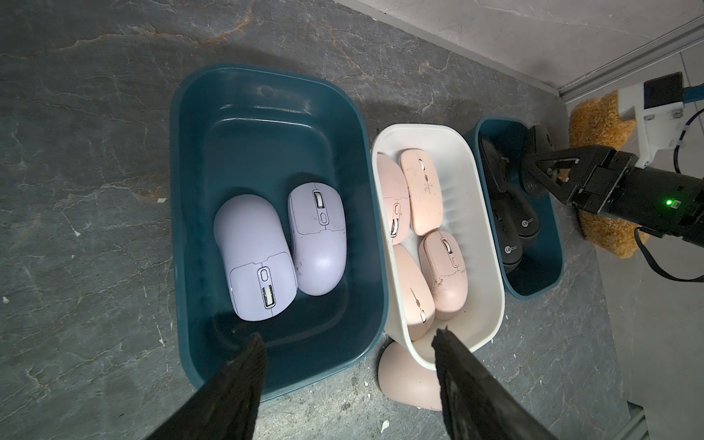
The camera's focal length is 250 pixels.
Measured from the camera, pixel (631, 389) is 21.8in away.
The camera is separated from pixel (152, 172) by 8.8in.
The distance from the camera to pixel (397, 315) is 9.4in.
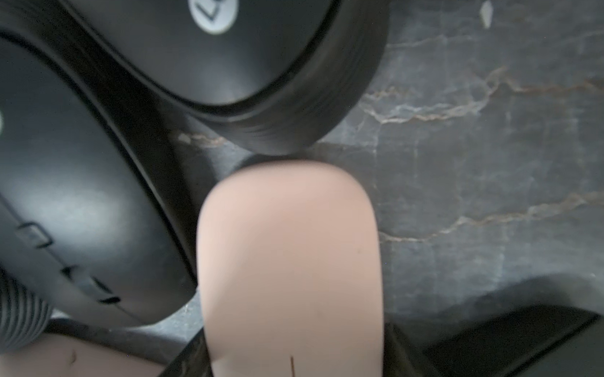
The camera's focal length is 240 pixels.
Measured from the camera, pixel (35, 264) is 2.6in away.
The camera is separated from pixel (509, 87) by 2.9in.
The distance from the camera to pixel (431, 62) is 2.9in.
